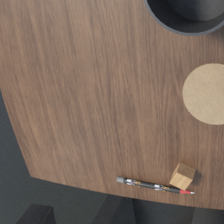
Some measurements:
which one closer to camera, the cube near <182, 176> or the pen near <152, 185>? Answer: The cube.
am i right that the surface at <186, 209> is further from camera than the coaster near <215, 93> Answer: Yes.
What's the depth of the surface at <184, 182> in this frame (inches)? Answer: 15.4 inches.
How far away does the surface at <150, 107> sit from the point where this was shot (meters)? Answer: 0.387 meters.
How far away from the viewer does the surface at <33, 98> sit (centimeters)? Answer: 47.4 centimeters.
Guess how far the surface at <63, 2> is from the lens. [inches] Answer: 14.3 inches.
